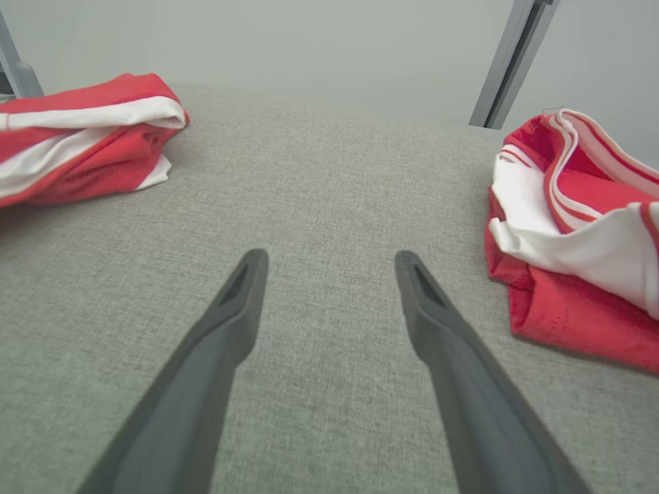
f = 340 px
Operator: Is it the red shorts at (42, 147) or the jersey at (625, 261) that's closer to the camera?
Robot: The jersey.
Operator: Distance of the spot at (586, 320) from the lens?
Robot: 0.151m.
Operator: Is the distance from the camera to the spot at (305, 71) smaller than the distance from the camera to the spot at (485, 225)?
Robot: No.
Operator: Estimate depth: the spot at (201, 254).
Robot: 0.188m.
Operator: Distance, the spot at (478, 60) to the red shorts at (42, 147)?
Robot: 0.622m.
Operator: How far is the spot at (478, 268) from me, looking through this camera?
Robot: 0.192m.
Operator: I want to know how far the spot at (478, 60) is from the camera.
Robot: 0.561m.
